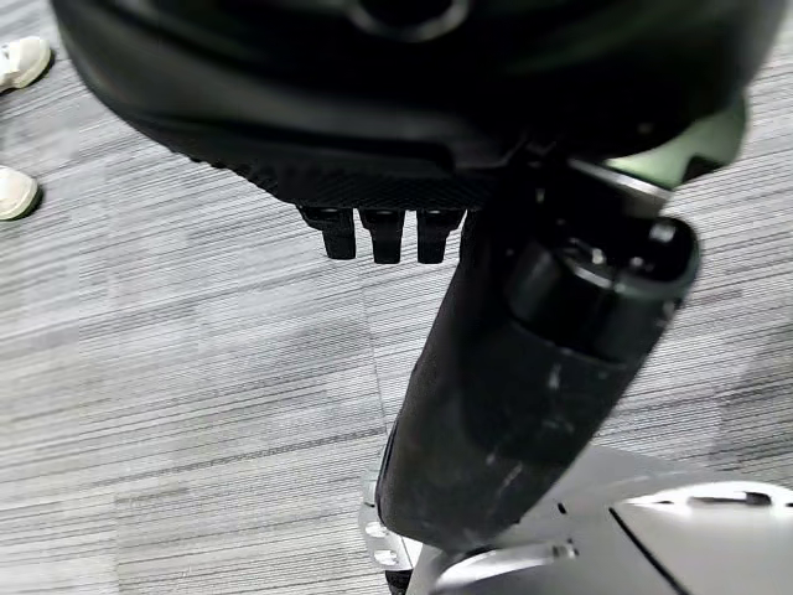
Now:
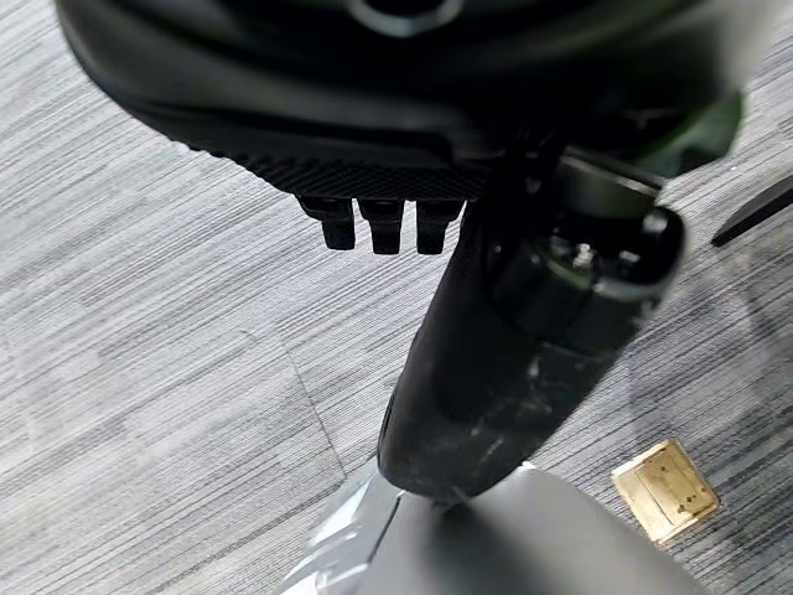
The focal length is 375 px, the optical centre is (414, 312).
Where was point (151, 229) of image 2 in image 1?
hidden
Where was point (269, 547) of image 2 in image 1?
[296, 465]
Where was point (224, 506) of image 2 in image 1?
[265, 413]
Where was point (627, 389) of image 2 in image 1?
[712, 439]
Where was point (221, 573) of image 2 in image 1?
[246, 472]
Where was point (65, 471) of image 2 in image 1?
[132, 335]
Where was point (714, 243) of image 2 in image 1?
out of view
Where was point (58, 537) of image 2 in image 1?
[112, 391]
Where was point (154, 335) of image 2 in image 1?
[241, 234]
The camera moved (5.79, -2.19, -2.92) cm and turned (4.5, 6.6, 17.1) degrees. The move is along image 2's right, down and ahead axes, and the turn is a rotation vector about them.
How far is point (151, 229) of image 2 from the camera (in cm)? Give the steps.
Match in image 1: hidden, so can't triangulate
Depth ~ 72.6 cm
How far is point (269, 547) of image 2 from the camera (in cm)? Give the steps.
Match in image 1: (296, 465)
Lens distortion: small
Without the rotation = (296, 465) rotated by (-4.5, -6.6, -17.1) degrees = (301, 544)
Disparity in x = 301 - 269 = 32 px
Pixels from centre = 301 - 414 = -113 px
Depth = (focal length * move right - pixels from centre * move ahead) / disparity = (375 * 5.79 - (-113) * (-2.92)) / 32 = (2171.25 - 329.96) / 32 = 1841.29 / 32 = 57.5 cm
